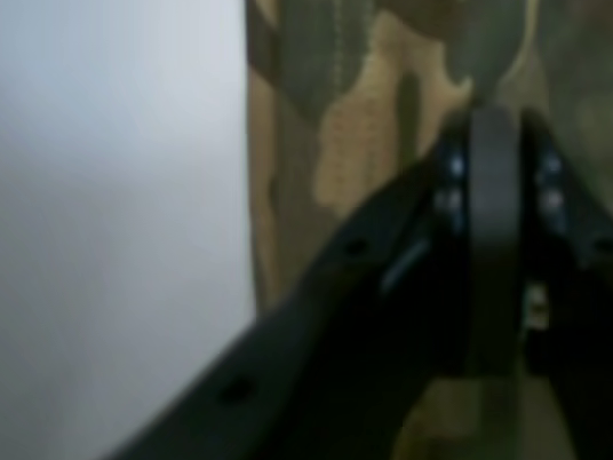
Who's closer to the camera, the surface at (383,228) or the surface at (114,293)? surface at (383,228)
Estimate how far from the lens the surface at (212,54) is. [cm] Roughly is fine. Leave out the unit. 13
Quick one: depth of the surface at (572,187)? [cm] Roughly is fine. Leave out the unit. 9
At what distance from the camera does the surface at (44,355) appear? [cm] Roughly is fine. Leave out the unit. 14
